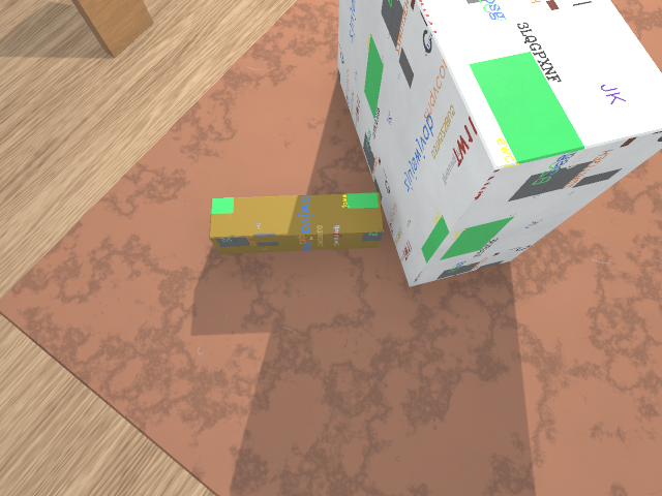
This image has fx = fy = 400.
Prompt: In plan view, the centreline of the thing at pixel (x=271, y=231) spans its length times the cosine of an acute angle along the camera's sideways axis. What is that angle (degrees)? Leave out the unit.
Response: 2

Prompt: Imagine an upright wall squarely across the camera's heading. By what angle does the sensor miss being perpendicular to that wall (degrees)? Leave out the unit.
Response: 20

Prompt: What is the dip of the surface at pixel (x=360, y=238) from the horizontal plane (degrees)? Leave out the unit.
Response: 90

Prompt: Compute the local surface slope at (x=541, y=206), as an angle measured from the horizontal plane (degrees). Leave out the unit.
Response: 90

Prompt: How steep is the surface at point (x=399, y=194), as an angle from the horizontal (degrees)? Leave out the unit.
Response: 90

